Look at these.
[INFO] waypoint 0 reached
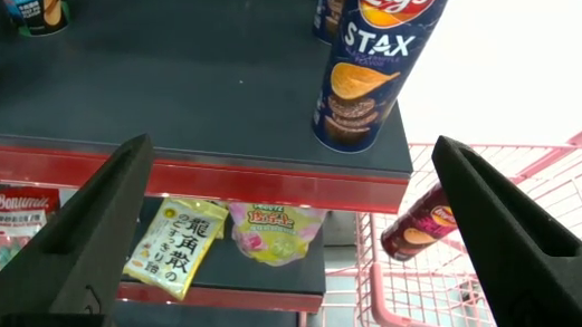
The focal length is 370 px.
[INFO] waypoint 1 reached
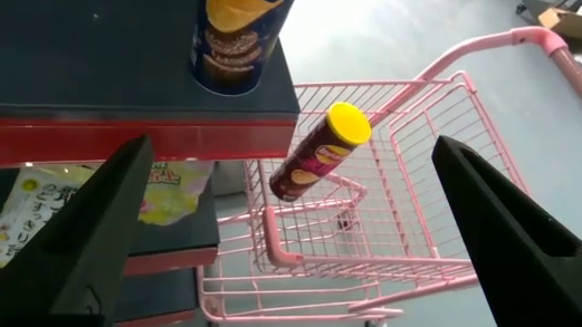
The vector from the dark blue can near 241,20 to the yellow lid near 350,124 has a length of 29.6 cm.
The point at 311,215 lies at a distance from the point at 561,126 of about 175.1 cm.
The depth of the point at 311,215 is 127.4 cm.
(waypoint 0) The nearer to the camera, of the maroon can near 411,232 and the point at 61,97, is the point at 61,97.
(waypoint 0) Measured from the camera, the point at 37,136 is 32.5 cm away.
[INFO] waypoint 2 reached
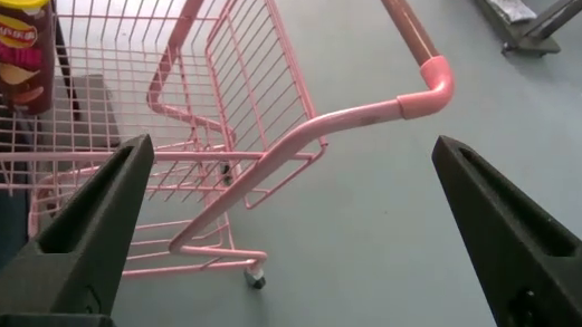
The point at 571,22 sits 278.1 cm from the camera.
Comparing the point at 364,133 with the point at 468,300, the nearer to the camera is the point at 468,300.
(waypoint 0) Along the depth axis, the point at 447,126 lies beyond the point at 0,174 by 135.7 cm.
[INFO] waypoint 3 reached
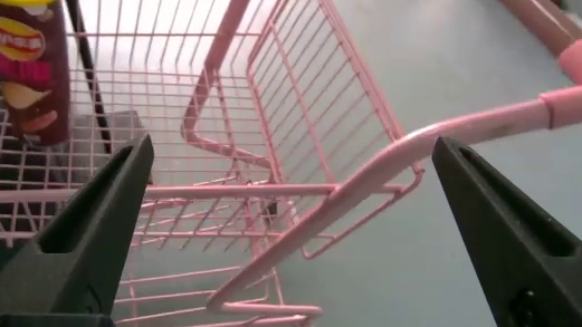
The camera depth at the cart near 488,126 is 28.5 cm.
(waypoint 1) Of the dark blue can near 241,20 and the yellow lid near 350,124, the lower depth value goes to the dark blue can.
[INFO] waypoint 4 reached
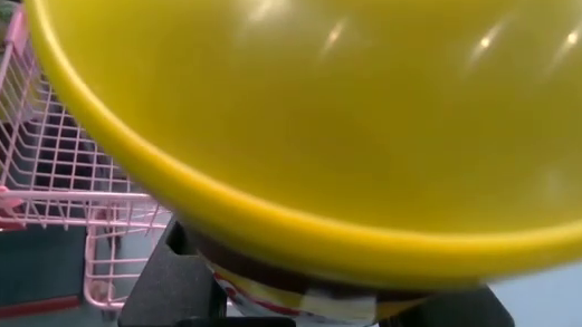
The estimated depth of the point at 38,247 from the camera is 87.7 cm.
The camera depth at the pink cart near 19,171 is 46.0 cm.
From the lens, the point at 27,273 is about 84.6 cm away.
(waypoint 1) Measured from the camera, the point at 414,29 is 216.1 cm away.
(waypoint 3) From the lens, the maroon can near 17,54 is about 33.2 cm away.
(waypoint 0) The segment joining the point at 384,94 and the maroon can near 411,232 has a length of 34.7 cm.
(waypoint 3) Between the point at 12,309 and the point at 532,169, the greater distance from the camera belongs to the point at 532,169.
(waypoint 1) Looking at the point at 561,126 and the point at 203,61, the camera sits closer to the point at 203,61.
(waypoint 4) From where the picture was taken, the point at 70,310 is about 92.2 cm away.
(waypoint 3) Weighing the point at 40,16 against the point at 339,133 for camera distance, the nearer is the point at 40,16.
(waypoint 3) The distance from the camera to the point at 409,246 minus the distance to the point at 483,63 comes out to -77.8 cm.
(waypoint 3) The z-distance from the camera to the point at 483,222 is 10.3 cm.
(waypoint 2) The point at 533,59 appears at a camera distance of 235.9 cm.
